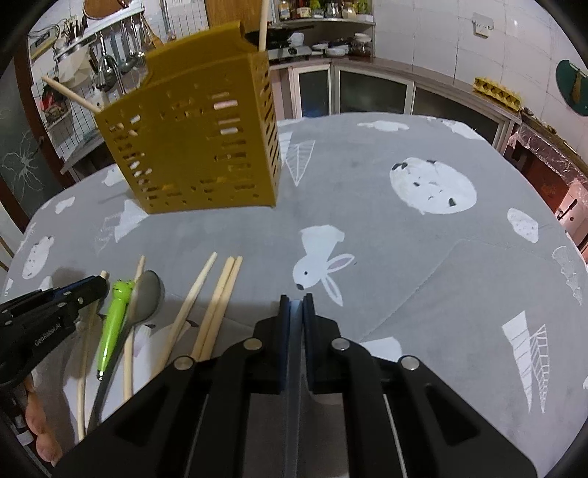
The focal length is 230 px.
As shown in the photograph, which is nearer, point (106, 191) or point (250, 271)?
point (250, 271)

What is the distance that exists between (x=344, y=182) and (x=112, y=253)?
0.249 meters

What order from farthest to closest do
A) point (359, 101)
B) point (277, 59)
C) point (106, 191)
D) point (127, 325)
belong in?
point (359, 101)
point (277, 59)
point (106, 191)
point (127, 325)

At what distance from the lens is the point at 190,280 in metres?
0.157

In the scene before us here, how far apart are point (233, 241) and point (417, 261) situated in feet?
0.470

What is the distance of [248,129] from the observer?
0.145 meters

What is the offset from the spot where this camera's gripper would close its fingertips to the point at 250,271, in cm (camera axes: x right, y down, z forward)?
(-3.3, -1.6, 2.9)

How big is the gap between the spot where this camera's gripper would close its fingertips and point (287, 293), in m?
0.018

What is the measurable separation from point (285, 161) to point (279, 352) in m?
0.207

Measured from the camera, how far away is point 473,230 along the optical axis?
16.1cm

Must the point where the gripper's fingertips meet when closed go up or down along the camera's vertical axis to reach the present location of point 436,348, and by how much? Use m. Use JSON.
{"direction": "down", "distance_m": 0.030}

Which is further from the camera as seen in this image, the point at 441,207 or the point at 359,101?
the point at 359,101

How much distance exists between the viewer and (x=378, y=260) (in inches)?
6.07

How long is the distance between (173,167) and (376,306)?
0.192 meters

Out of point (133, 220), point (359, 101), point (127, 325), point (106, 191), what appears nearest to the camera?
point (127, 325)

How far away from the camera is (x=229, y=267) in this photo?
15.9cm

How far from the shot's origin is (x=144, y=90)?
0.359ft

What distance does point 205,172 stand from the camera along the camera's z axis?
6.84 inches

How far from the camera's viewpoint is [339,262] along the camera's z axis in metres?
0.156

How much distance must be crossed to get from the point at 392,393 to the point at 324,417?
2.27 inches

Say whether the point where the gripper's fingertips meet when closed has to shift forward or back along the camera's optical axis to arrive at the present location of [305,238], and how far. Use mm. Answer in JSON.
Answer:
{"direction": "forward", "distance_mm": 43}

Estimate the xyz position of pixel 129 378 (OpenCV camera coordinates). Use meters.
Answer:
(-0.116, 0.096, 0.105)

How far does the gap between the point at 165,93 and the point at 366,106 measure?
53.01 inches

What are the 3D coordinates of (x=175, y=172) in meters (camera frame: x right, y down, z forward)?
(-0.105, -0.061, 0.173)

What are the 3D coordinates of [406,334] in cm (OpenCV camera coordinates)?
(6.9, 5.7, 12.0)

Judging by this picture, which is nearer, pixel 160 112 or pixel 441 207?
pixel 160 112

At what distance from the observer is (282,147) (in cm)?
25.6
